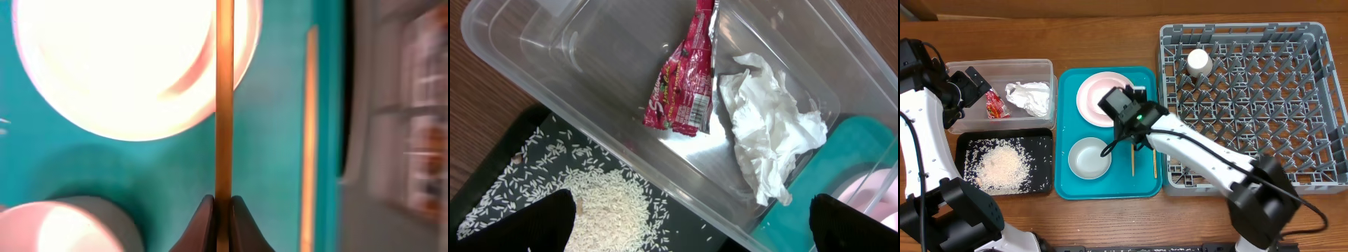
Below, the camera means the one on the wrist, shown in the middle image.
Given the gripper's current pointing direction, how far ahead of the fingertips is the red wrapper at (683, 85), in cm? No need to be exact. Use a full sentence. Looking down the gripper's axis, the fingertips are behind the red wrapper at (683, 85) by 16 centimetres.
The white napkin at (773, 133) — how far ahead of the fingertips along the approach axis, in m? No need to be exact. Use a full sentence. The fingertips would draw even with the white napkin at (773, 133) after a forward move of 0.15 metres.
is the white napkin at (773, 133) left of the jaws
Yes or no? No
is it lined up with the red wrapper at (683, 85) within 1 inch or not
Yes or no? Yes
